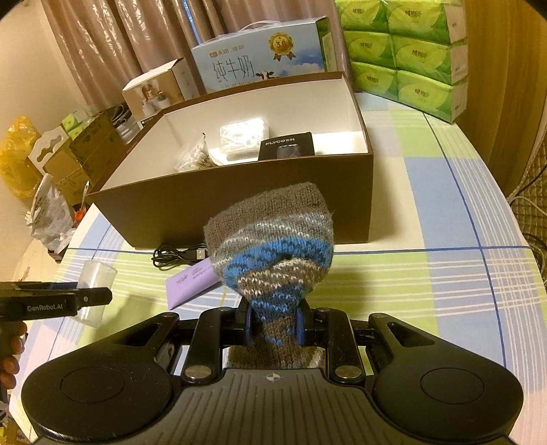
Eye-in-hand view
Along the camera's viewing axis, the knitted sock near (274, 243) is 9.5cm out.
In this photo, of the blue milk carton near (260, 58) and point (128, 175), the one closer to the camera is point (128, 175).
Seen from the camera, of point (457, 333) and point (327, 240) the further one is point (457, 333).
